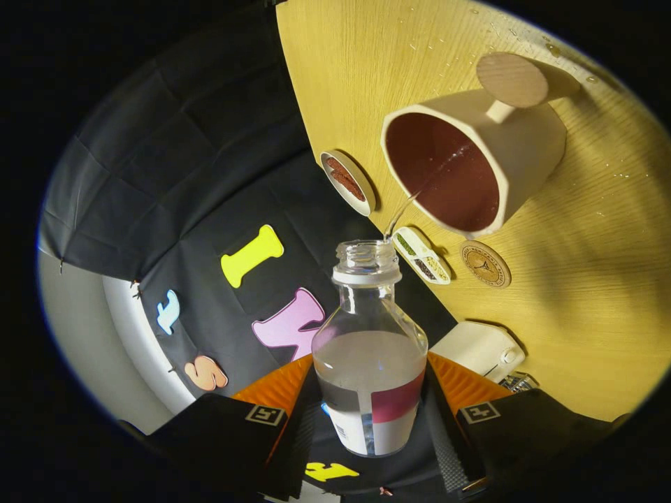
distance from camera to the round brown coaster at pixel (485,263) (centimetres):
27.1
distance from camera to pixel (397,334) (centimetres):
9.8
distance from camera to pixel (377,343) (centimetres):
9.5
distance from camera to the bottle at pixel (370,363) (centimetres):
9.1
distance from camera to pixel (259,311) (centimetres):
83.2
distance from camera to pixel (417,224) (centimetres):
40.9
